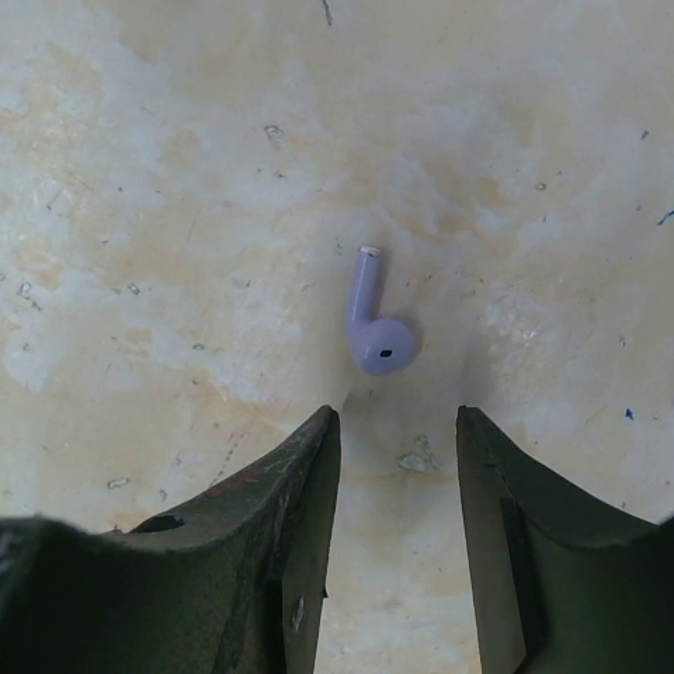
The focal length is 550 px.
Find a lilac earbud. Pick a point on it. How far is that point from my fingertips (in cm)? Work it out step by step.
Where the fingertips would meet: at (401, 416), depth ≈ 14.9 cm
Lilac earbud: at (382, 343), depth ≈ 14.8 cm
Ahead = object depth − fingertip depth = 14.8 − 14.9 = -0.1 cm
Right of the fingertips ≈ -0.5 cm
Down from the fingertips ≈ -2.0 cm
Total distance = √(ahead² + right² + down²) = √((-0.1)² + (-0.5)² + (-2.0)²) = 2.1 cm
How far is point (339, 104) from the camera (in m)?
0.134
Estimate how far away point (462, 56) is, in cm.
13.2
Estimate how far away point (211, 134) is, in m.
0.135
